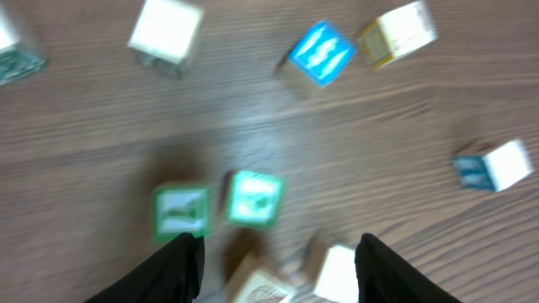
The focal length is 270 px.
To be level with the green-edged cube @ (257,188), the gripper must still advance 64 millimetres.
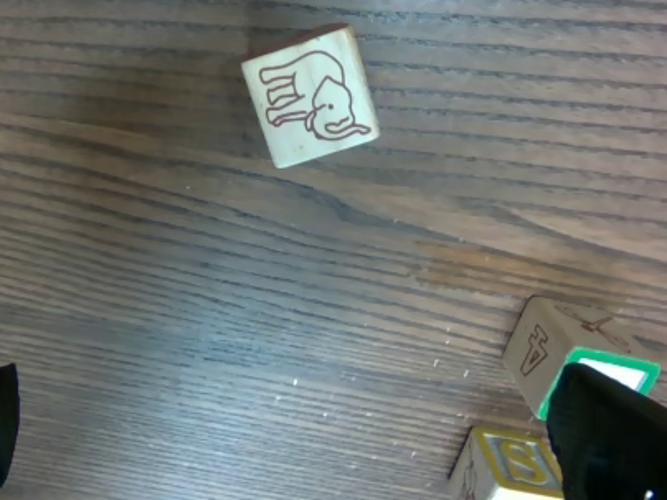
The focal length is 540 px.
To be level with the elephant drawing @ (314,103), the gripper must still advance 66 millimetres.
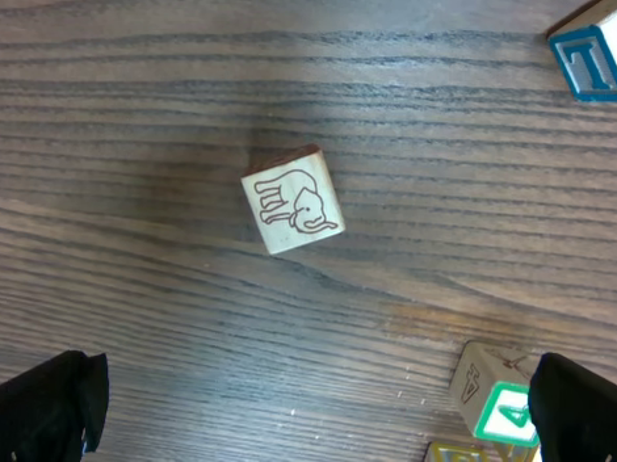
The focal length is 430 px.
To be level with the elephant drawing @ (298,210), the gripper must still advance 68 millimetres.
